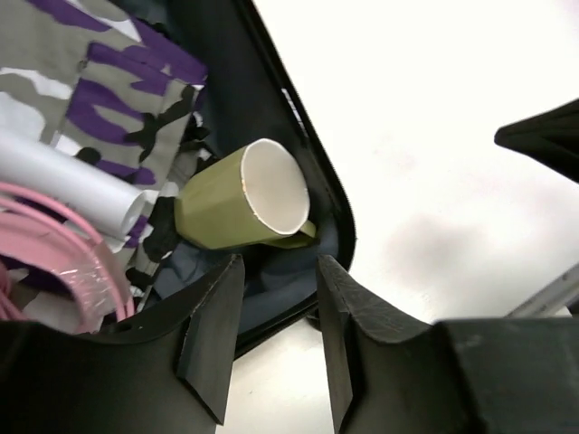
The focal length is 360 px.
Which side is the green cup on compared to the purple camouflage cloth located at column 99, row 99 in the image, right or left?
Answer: right
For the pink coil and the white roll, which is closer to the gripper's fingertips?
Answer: the pink coil
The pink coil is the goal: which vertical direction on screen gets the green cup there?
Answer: down
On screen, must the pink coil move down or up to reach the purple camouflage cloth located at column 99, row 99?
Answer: up
